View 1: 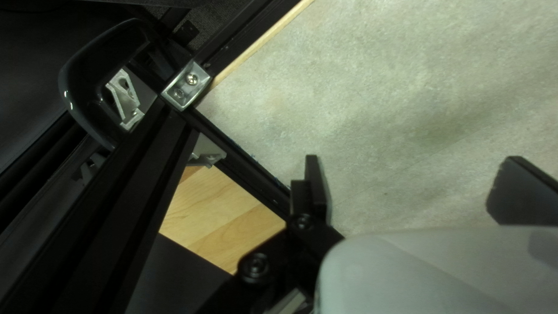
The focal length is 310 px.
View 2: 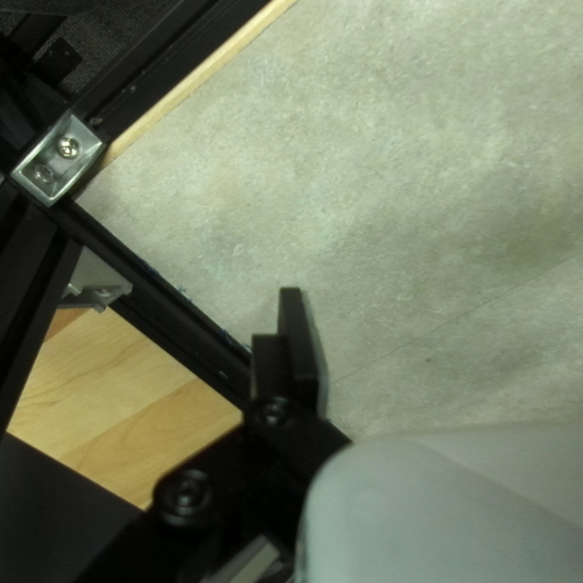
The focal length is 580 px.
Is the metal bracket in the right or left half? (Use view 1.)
left
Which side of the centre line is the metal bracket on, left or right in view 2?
left
